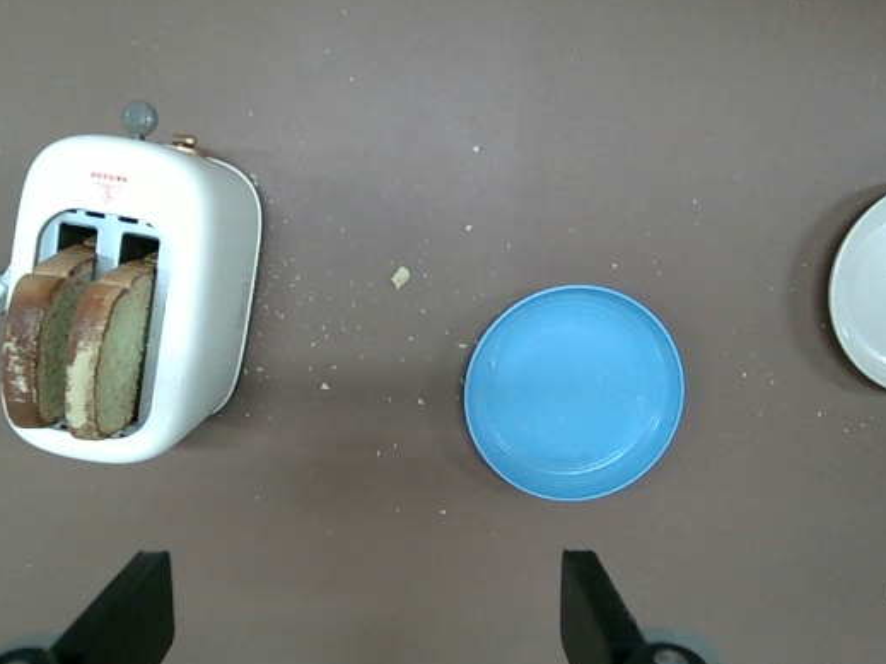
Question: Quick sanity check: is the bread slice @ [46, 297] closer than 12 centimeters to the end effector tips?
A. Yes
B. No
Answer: B

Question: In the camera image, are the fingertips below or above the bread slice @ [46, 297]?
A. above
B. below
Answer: B

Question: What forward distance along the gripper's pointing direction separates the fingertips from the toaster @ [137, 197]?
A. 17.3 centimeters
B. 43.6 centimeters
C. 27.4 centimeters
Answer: C

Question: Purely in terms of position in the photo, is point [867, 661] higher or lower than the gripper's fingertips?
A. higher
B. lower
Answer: B

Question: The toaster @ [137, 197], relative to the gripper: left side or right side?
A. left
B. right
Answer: A

